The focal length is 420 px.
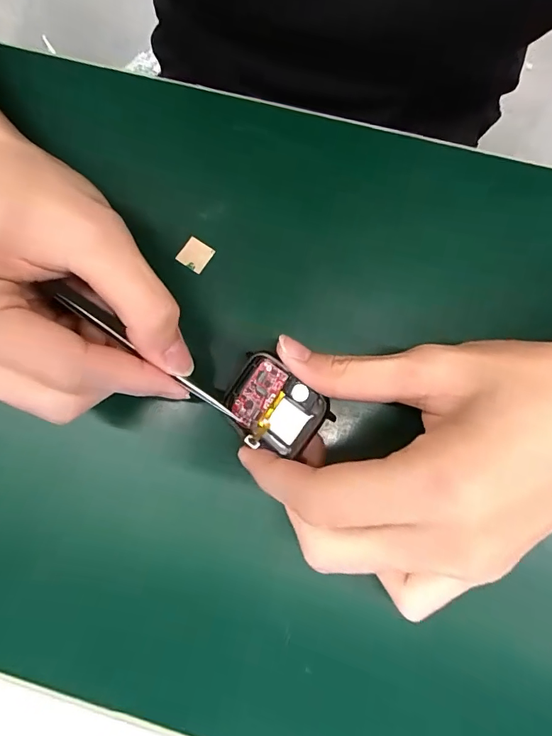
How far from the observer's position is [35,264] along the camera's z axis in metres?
0.15

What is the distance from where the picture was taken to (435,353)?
16.7cm

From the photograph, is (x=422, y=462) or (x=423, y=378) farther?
(x=423, y=378)

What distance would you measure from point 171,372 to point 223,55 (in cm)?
32.5

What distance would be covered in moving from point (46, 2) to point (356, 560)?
158.3cm

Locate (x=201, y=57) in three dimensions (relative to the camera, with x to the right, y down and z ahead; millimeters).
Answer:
(-66, -273, 339)

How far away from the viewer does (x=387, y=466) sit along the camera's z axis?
14.4 cm

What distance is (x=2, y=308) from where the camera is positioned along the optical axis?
0.442 ft

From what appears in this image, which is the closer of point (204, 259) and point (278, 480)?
point (278, 480)

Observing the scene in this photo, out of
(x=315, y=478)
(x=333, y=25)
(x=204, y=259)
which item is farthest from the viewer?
(x=333, y=25)

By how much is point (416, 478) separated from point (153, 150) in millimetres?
220

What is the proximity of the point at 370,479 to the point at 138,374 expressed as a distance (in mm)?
94

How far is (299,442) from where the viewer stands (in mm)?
188

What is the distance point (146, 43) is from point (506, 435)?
1.66 meters

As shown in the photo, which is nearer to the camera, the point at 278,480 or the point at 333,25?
the point at 278,480

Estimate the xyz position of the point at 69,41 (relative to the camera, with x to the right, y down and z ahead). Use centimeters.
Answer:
(-62.2, -97.6, 113.6)

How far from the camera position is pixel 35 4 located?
41.10 inches

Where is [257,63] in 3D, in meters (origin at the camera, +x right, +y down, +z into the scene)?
(-0.018, -0.277, 0.351)

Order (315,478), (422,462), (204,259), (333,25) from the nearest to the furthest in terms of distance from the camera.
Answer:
(422,462)
(315,478)
(204,259)
(333,25)

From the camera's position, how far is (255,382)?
7.72 inches

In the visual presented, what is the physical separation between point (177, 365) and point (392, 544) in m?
0.10

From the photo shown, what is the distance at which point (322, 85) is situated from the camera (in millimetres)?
360

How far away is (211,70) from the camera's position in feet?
1.14
